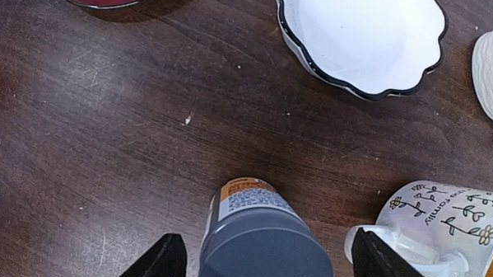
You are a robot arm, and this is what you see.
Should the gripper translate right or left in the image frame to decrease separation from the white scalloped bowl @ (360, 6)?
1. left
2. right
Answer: 2. right
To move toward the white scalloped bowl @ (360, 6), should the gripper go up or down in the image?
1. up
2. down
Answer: 1. up
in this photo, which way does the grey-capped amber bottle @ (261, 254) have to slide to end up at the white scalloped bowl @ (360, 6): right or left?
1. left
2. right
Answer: 2. right
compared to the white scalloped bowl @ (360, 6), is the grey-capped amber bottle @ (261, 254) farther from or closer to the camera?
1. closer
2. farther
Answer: 1. closer
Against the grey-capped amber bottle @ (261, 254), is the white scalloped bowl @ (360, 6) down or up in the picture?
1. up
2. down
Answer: 1. up
